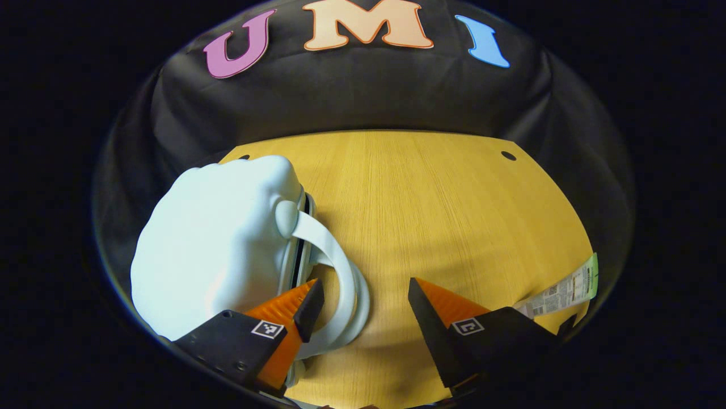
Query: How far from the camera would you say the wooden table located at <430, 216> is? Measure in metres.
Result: 0.293 metres.
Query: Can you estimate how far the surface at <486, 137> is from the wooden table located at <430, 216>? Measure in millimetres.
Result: 527 millimetres.
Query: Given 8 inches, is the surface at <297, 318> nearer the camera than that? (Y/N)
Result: Y.
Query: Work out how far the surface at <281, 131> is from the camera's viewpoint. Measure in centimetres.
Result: 54.3 centimetres.
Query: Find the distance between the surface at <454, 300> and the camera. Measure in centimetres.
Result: 10.1 centimetres.
